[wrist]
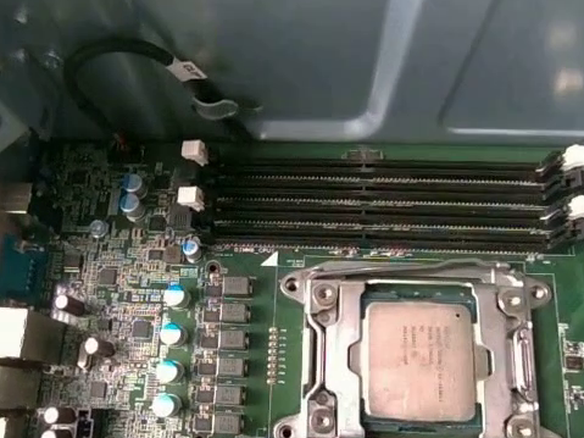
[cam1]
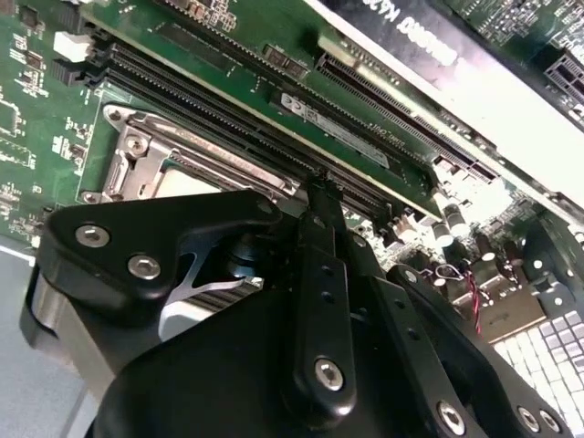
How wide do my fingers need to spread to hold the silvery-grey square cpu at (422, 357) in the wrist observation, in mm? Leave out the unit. 40
